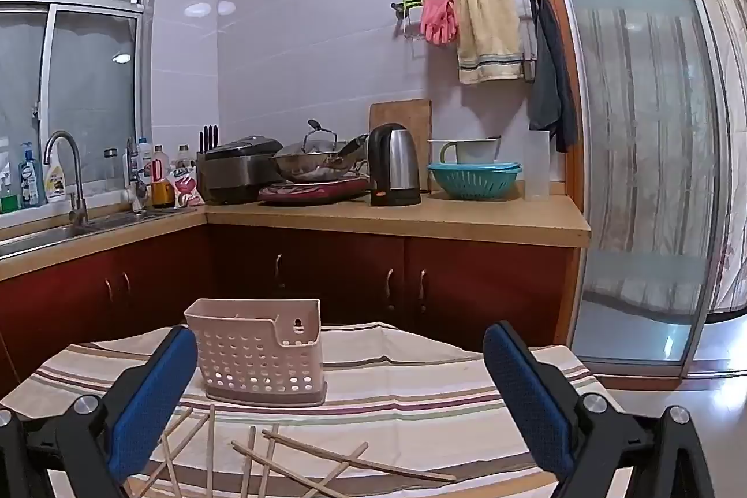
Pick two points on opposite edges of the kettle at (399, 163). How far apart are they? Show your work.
Actual span ≈ 14.1 cm
Endpoints: (368, 165), (417, 163)
Span in the image = √((417 − 368)² + (165 − 163)²) = 49 px
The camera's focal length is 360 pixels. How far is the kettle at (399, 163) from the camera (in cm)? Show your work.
Depth = focal length × actual span ÷ span in the image = 360 × 14.1 ÷ 49 = 103.6 cm
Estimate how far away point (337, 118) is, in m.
1.481
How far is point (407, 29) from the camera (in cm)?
122.8
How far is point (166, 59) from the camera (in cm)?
152.0
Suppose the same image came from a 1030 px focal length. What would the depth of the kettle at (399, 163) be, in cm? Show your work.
Depth = focal length × actual span ÷ span in the image = 1030 × 14.1 ÷ 49 = 296.4 cm
